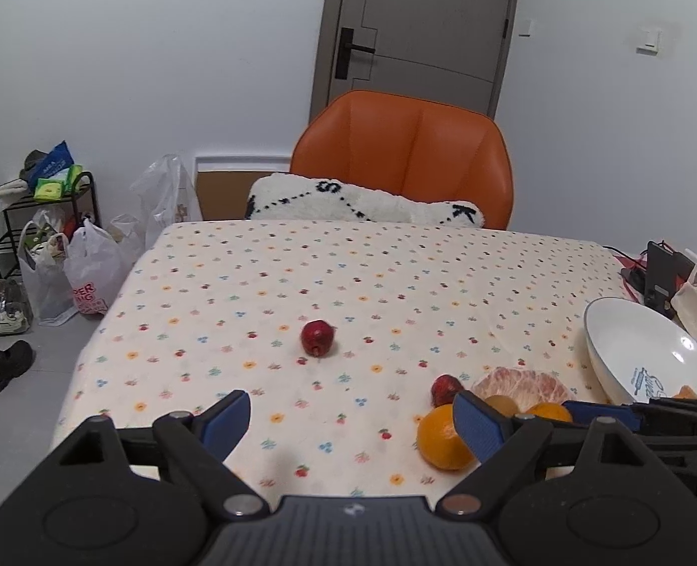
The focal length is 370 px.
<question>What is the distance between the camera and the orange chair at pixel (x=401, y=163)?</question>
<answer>80.7cm</answer>
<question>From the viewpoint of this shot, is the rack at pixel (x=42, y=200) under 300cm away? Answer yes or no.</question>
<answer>yes</answer>
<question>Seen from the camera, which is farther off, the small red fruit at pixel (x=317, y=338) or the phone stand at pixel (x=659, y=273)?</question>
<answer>the phone stand</answer>
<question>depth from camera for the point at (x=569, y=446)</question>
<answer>7.6cm</answer>
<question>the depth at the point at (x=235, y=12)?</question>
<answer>118.7cm</answer>
